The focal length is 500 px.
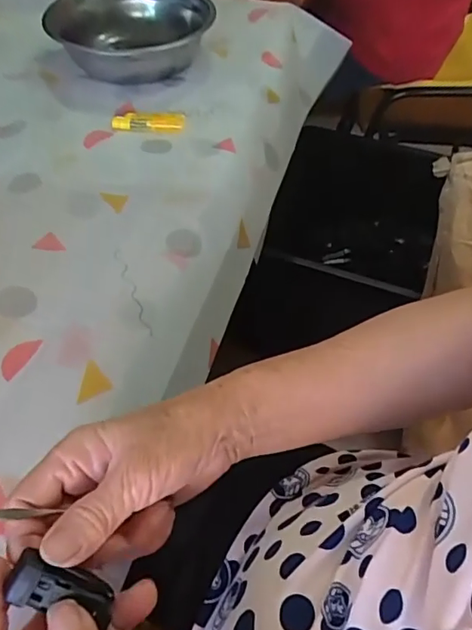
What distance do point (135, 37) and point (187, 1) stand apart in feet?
0.280

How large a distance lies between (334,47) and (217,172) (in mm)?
339

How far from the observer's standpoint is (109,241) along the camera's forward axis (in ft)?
1.444

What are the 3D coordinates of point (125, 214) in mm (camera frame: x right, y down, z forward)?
(-102, -93, 467)

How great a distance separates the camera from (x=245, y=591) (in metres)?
0.286

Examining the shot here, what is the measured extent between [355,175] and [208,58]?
1.628 feet

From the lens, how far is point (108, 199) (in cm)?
48.4

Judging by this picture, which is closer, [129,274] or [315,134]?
[129,274]

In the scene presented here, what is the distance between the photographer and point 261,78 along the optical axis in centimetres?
65.2

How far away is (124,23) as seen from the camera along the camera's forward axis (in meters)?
0.682

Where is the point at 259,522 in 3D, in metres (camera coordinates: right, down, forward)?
(0.017, 0.153, 0.371)

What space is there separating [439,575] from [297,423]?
0.397 ft

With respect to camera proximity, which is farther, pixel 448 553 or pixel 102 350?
pixel 102 350

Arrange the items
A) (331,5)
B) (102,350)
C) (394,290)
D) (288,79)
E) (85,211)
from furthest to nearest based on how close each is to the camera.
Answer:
(331,5) > (394,290) > (288,79) > (85,211) > (102,350)

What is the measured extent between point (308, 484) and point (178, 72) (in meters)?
0.511

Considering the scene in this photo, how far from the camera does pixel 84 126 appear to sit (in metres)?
0.562

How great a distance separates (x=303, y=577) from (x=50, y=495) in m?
0.137

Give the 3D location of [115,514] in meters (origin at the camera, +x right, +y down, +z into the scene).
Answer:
(-0.058, 0.097, 0.242)

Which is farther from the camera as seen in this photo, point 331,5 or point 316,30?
point 331,5

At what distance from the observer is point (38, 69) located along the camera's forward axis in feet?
2.146

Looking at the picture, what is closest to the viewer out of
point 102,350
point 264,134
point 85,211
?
point 102,350

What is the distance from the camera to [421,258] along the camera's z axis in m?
1.040

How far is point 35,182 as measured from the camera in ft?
1.584
